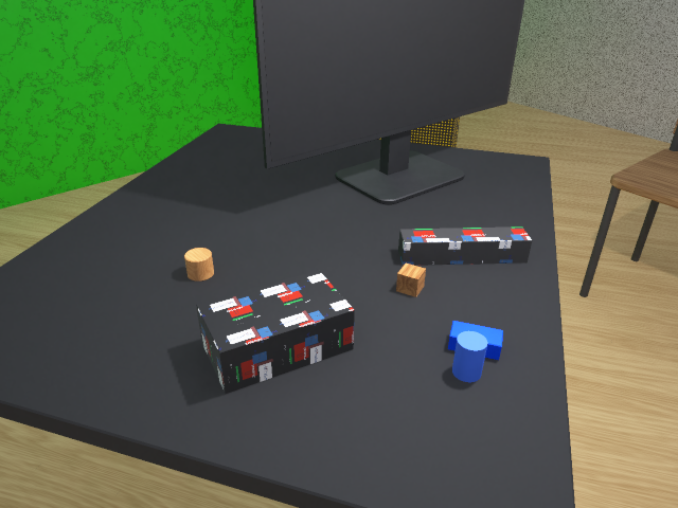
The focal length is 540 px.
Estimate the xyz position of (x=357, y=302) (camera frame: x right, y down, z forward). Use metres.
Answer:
(0.025, 0.065, 0.732)

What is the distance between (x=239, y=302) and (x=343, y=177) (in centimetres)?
49.7

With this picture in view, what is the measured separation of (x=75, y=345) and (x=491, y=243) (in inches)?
22.79

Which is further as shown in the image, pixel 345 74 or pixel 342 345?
pixel 345 74

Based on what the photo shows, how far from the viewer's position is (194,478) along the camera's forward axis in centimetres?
131.2

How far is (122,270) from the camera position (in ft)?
2.602

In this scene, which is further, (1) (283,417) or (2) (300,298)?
(2) (300,298)

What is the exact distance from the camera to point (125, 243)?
85.8cm

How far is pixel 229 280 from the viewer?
30.40 inches

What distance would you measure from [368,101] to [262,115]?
210 millimetres

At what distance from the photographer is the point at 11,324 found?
684 millimetres

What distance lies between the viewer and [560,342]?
66.7 centimetres

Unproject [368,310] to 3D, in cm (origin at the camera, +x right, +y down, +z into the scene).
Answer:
(3.8, 7.5, 71.7)

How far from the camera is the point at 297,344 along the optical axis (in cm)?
60.2

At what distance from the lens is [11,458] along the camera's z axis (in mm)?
1351

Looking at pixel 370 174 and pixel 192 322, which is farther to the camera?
pixel 370 174

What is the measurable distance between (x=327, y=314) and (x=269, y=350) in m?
0.077
